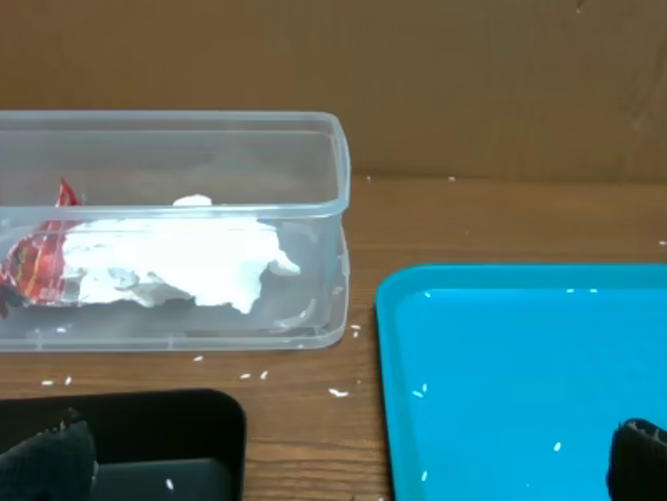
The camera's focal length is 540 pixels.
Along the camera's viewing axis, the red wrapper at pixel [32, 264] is 348 mm out.
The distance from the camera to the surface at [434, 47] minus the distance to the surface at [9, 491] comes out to 470 mm.
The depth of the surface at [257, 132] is 465 mm.
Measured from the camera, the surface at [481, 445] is 293 mm away.
